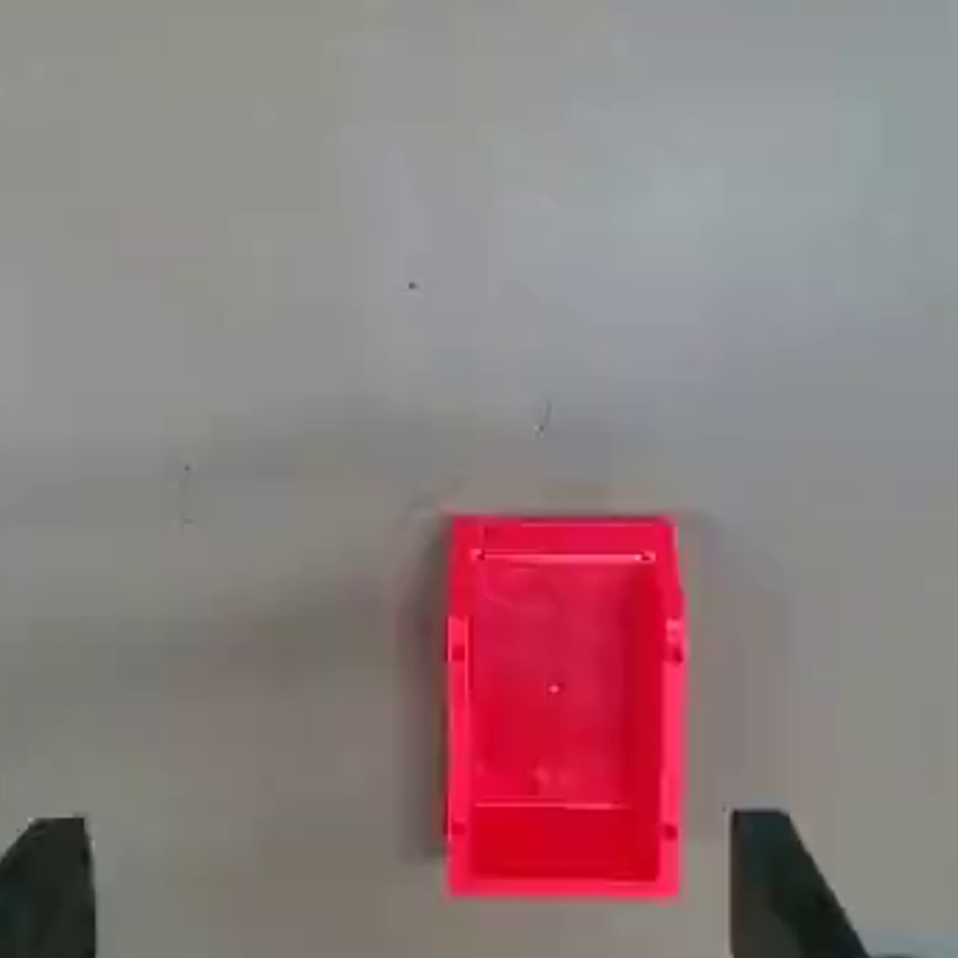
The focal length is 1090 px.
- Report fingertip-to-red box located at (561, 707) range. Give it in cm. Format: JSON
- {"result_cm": 43.6}
